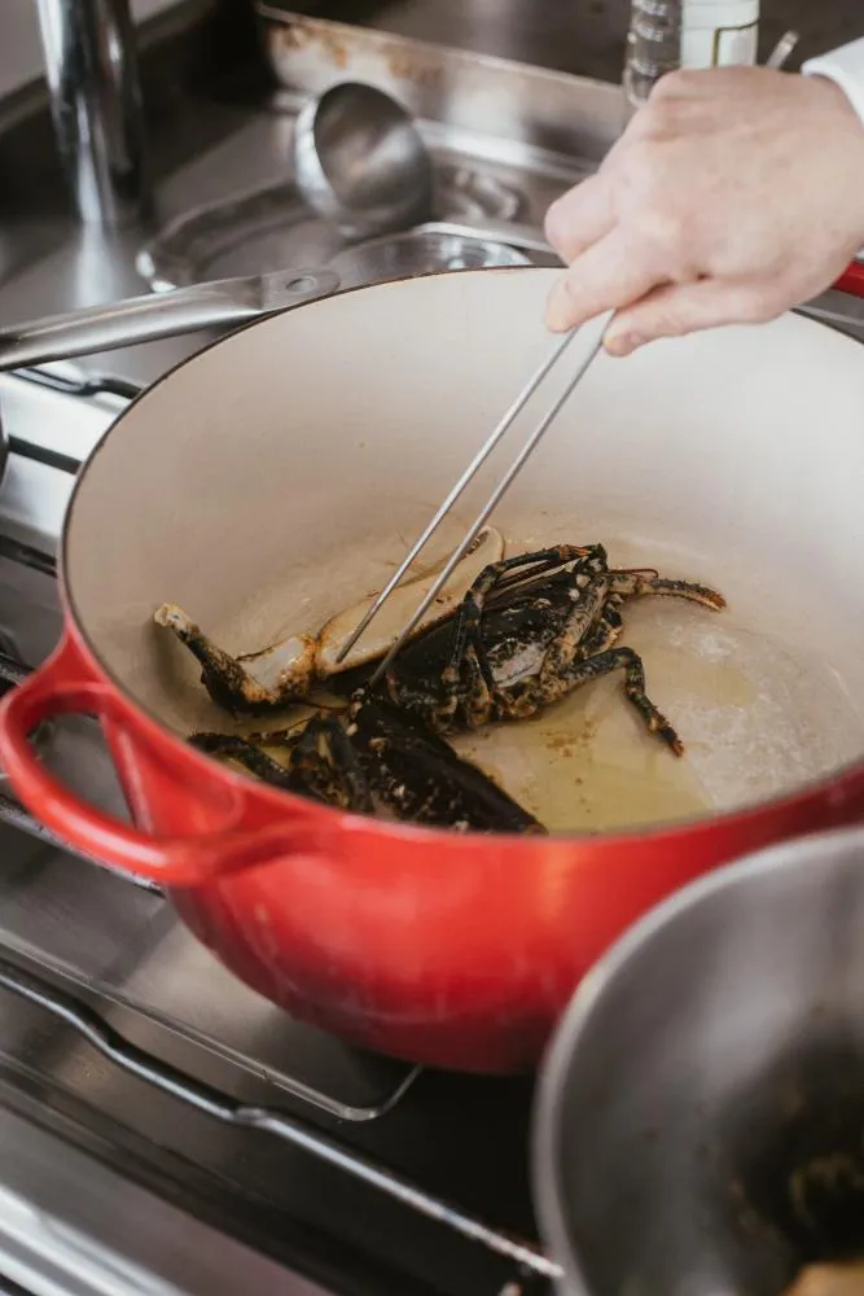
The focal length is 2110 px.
Input: Camera distance of the metal tongs?
Output: About 90.4 cm
Input: Compute the depth of the point at x=674, y=674 in camera coordinates.
Output: About 92.6 cm
Input: From where this photo was taken, how far away is the point at x=434, y=670?
Output: About 90.1 cm
Input: What is the distance between the camera and the point at x=808, y=643?
Output: About 93.8 cm
Input: Give the depth of the point at x=810, y=379 relative to the camera.
Output: About 92.0 cm
